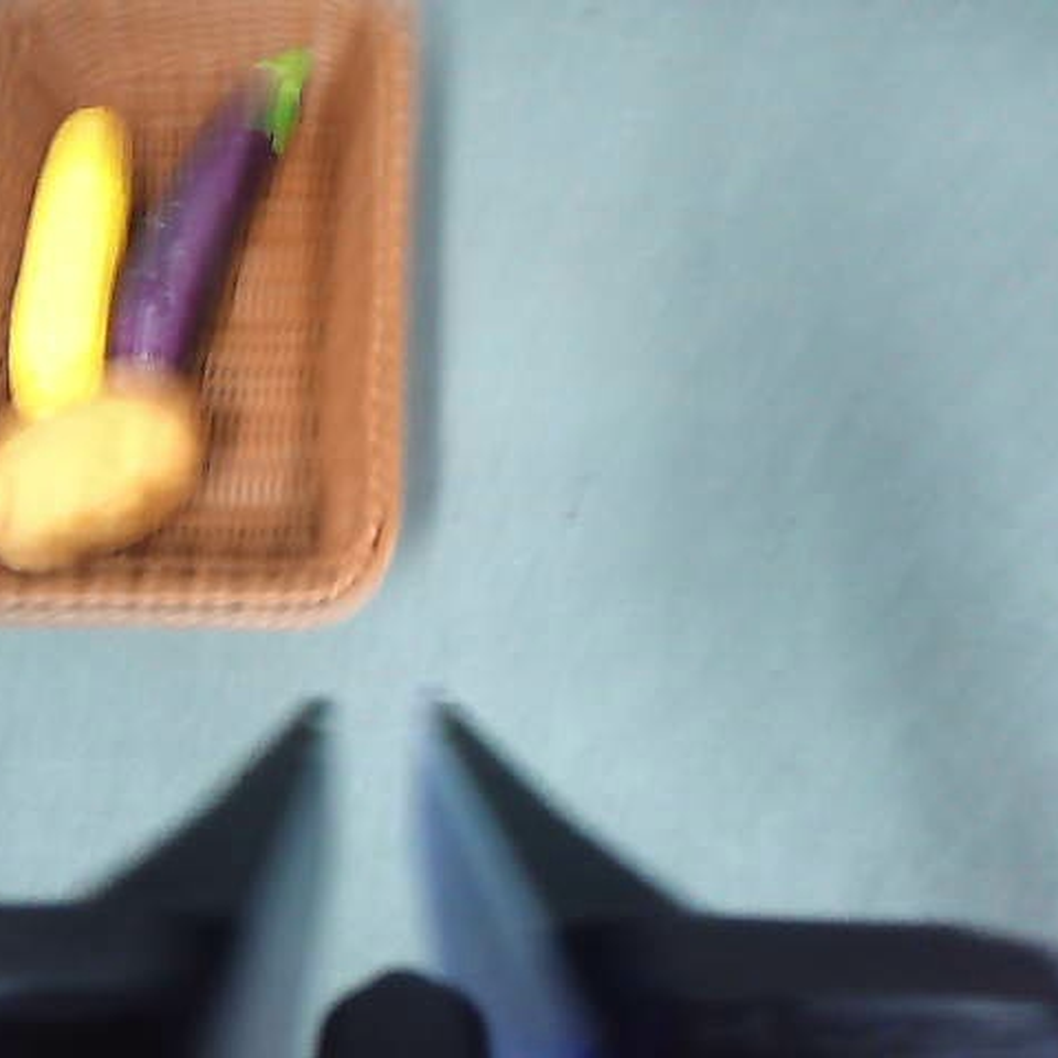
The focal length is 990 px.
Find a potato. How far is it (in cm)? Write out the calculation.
Pixel: (89, 483)
Edges: (60, 407), (123, 546)
Span in the image = √((123 - 60)² + (546 - 407)²) = 153 px
Real span ≈ 6.0 cm
Depth = focal length · real span / span in the image = 990 · 6.0 / 153 = 38.8 cm
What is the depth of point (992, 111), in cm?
52.4
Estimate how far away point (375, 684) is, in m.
0.433
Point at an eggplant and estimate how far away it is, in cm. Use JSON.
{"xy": [199, 221], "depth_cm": 43.6}
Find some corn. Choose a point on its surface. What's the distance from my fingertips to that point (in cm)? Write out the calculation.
Where the fingertips would meet: pixel (398, 764), depth ≈ 12.3 cm
Corn: pixel (69, 263), depth ≈ 42.8 cm
Ahead = object depth - fingertip depth = 42.8 - 12.3 = 30.5 cm
Right of the fingertips ≈ -13.9 cm
Down from the fingertips ≈ -14.3 cm
Straight-line distance = √(ahead² + right² + down²) = √(30.5² + (-13.9)² + (-14.3)²) = 36.4 cm
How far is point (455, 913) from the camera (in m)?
0.102
